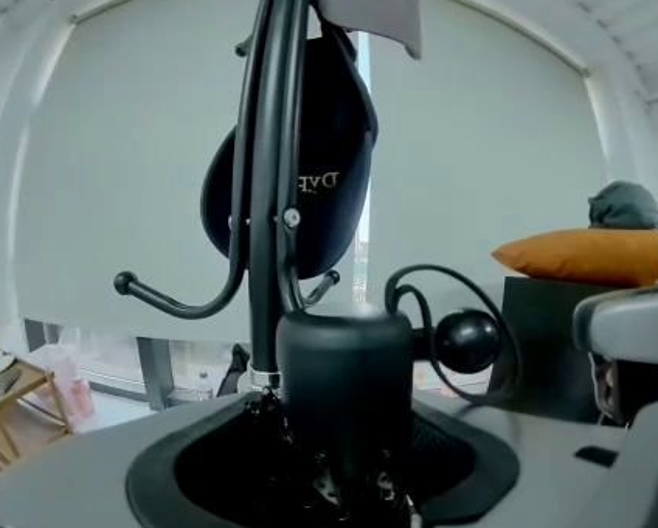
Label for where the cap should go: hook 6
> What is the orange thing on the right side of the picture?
It is an orange cushion.
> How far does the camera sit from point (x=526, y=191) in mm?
It's roughly 881mm from the lens.
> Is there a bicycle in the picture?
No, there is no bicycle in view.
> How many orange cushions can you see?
There is one orange cushion.
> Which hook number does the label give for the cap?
Hook 6
